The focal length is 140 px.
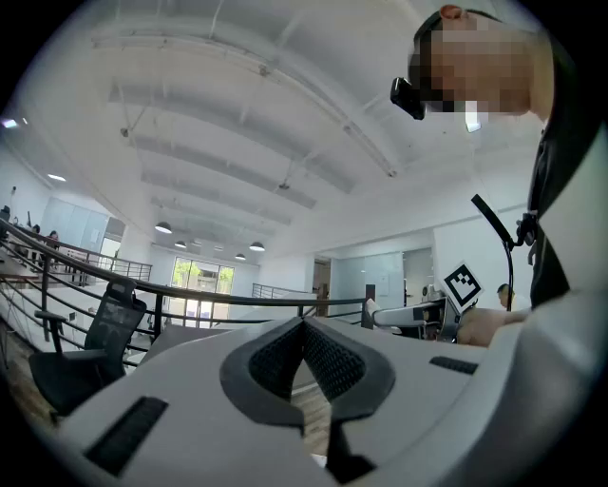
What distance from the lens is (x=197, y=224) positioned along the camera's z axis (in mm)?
5855

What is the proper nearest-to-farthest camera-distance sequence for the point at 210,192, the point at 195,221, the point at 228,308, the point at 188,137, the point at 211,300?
the point at 211,300
the point at 188,137
the point at 210,192
the point at 195,221
the point at 228,308

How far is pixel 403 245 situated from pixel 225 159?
5.609 meters

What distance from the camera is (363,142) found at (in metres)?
2.041

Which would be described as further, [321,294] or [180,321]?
[180,321]

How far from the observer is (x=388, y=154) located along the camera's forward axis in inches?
87.80

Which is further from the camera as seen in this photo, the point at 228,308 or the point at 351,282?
the point at 228,308

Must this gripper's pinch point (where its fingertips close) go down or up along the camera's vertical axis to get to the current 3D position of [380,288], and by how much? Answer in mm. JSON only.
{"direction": "down", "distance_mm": 1418}

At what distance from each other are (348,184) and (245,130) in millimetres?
2700

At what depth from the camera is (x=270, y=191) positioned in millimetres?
4025

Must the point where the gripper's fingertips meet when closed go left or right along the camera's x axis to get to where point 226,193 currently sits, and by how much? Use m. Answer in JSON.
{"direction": "left", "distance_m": 2.706}

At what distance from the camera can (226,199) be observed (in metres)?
4.608

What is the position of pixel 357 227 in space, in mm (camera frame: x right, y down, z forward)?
(1271, -424, 3309)

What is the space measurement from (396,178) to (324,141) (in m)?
1.747

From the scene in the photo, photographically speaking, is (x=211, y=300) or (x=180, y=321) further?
(x=180, y=321)

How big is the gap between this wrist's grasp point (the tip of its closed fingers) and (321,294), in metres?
4.120

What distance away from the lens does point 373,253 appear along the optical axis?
4.888m

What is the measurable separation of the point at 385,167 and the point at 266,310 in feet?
12.816

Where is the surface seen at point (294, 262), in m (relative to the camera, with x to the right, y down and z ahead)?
(-0.378, 0.692, 5.621)

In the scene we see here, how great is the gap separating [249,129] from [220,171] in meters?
1.588

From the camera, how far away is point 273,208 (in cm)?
526.5

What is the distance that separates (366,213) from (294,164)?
199.7cm

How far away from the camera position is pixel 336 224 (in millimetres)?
3864

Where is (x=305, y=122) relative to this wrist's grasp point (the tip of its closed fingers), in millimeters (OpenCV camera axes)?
(7, -2250, 1989)

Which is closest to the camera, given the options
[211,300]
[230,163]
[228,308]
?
[211,300]

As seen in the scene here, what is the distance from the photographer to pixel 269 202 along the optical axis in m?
4.852

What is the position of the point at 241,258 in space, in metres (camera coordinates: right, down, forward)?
(-3.270, 0.665, 7.123)
